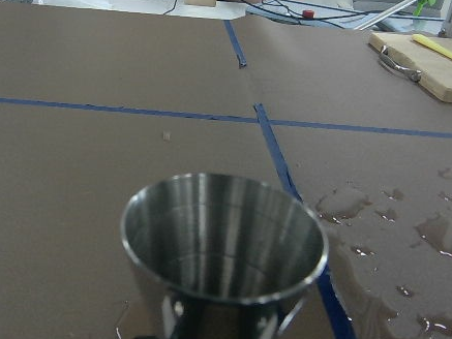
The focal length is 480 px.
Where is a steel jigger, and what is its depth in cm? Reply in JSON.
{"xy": [224, 251], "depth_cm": 20.8}
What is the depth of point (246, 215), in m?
0.208
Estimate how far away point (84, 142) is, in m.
0.390
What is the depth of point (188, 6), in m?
1.375
